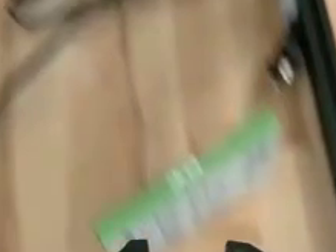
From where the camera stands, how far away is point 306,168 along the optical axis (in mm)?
354

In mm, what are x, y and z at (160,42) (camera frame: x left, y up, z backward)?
(7, 66, -414)

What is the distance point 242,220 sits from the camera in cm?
33.8

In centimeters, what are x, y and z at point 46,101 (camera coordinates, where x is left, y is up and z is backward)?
(9.6, 1.8, -39.7)

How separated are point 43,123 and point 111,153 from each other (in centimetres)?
6.1

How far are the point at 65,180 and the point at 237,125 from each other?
132 mm

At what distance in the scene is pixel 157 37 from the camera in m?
0.417

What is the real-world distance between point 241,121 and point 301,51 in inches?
2.95

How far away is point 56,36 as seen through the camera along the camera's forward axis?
0.426 m

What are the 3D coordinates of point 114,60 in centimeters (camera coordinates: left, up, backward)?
(4.4, 5.1, -41.0)

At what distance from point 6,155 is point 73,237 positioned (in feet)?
0.281

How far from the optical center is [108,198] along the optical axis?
354 millimetres

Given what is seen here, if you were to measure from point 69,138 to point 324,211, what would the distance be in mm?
191

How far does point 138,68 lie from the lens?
1.327 ft

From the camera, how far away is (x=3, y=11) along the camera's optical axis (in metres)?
0.444

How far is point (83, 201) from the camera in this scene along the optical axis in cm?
35.4

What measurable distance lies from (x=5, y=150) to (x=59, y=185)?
2.13 inches

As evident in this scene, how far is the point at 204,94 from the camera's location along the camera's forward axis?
0.388 meters
